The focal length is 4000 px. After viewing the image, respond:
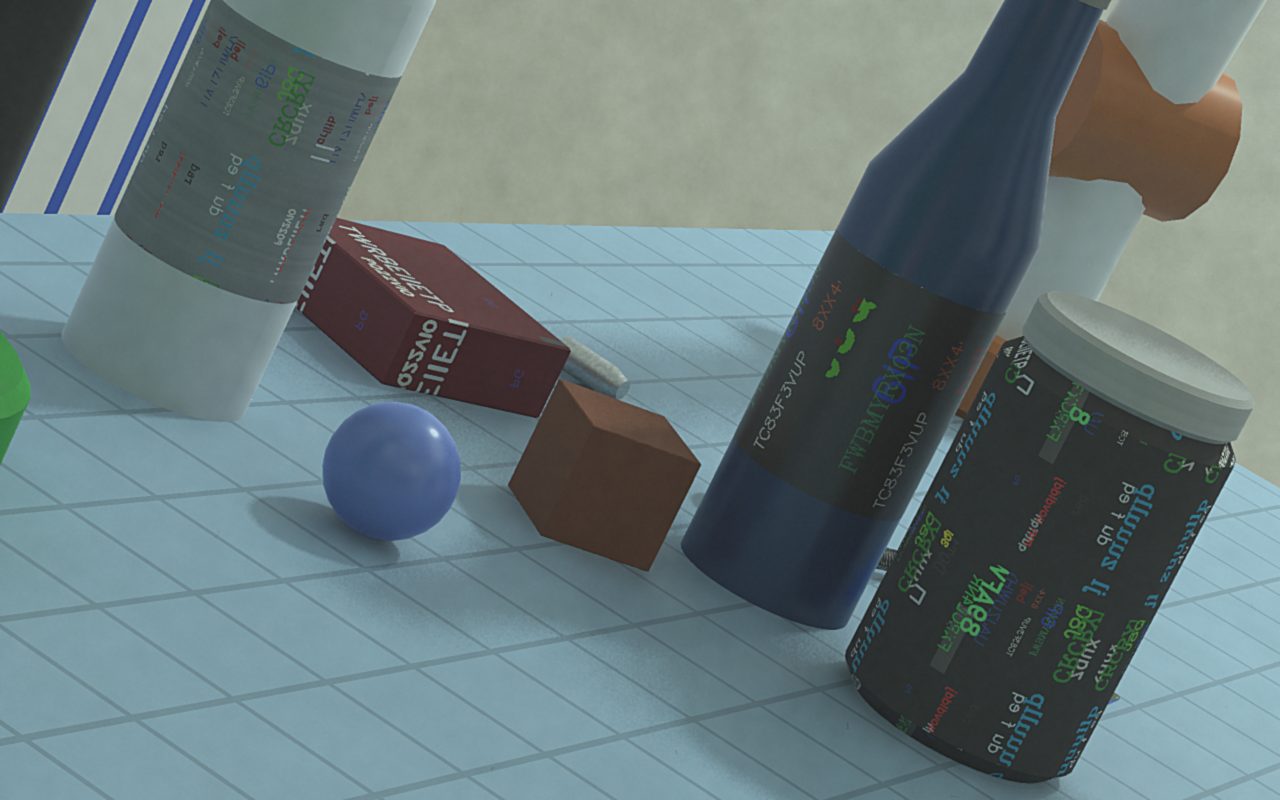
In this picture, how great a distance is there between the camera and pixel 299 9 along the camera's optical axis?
1146mm

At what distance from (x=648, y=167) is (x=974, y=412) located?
2.632 metres

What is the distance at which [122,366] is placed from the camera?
3.852 ft

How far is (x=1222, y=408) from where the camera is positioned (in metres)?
1.184

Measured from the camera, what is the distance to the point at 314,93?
45.39 inches

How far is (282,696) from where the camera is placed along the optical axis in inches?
39.43

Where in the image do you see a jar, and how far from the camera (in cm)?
[1048,539], 118.4 cm

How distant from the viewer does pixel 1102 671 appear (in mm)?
1205

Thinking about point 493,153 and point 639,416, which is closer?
point 639,416

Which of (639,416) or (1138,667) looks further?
(1138,667)

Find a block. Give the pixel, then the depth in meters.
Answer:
(603, 475), 1.228 meters

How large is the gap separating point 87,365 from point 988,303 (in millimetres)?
280

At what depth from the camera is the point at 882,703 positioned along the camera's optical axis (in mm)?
1210

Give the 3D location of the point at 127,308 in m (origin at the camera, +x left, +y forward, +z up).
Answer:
(0.150, 1.172, 0.027)

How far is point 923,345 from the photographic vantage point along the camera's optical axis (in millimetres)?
1243

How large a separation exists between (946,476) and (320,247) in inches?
7.91

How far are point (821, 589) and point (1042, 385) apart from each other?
121 mm

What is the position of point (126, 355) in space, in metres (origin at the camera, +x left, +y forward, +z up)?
(0.150, 1.173, 0.013)

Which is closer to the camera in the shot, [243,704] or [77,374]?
[243,704]
